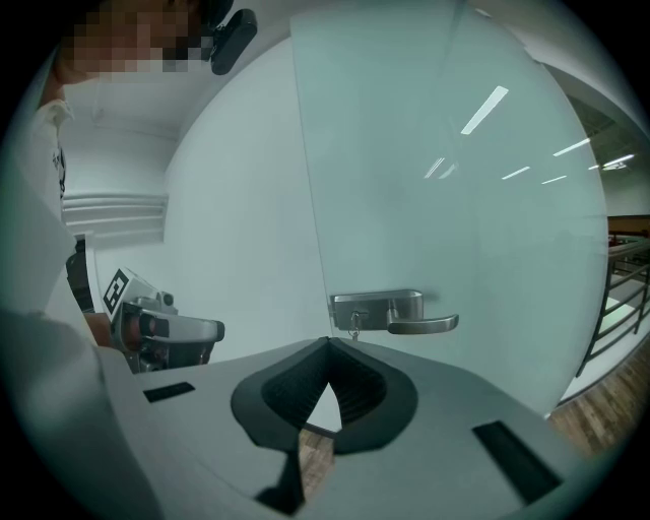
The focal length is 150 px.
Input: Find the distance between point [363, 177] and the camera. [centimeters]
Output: The depth of point [363, 177] is 27.2 centimeters.
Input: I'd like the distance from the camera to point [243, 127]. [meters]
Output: Point [243, 127] has a depth from the camera of 0.451 meters.
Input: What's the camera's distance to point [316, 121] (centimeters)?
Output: Measured from the camera, point [316, 121] is 29.3 centimeters away.
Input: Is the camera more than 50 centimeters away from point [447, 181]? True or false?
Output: False
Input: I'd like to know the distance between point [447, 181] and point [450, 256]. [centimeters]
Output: The vector from point [447, 181] to point [450, 256] has a length of 13.8 centimeters.
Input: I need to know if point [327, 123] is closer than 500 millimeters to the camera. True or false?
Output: True
